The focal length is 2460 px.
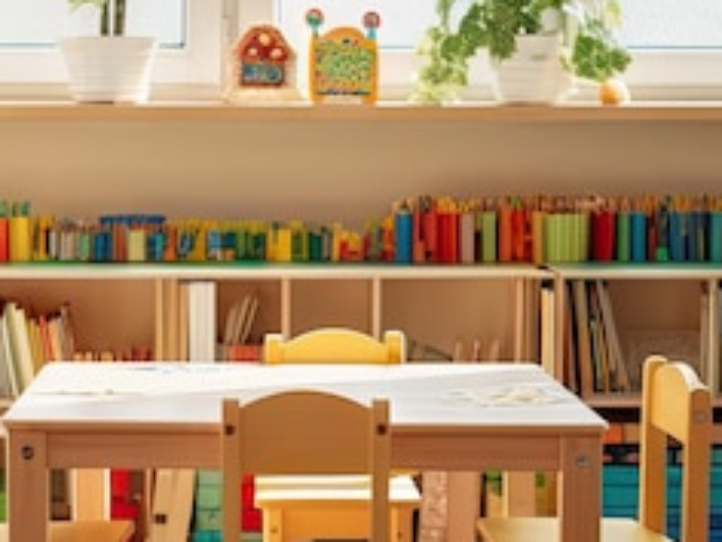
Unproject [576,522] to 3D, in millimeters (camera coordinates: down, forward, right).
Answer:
(459, 4520, 394)

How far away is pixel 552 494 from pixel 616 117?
3.40 ft

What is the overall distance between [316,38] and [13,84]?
2.88 ft

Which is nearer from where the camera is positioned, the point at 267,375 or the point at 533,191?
the point at 267,375

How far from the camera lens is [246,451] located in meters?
4.34

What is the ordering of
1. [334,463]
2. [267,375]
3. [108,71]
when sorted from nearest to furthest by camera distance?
[334,463]
[267,375]
[108,71]

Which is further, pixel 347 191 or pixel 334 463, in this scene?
pixel 347 191

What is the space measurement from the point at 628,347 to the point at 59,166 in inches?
64.4

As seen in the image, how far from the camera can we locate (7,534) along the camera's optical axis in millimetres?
4626

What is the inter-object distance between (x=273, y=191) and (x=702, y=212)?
117cm

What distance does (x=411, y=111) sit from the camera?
6533mm

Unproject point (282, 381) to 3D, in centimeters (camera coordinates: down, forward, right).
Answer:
(23, 516, -16)

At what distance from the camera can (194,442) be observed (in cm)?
449

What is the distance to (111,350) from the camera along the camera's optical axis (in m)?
6.64

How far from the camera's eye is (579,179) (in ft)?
22.5

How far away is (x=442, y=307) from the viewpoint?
678 centimetres

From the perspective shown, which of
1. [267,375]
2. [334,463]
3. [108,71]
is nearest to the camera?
[334,463]

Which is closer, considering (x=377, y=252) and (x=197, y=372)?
(x=197, y=372)

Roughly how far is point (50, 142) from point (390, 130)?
3.08 feet

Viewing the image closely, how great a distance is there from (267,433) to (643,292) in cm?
261

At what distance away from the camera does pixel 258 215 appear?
6804mm

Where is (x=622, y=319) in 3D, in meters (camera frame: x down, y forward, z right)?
(0.13, 6.75, 0.71)

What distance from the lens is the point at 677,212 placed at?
6.67 metres
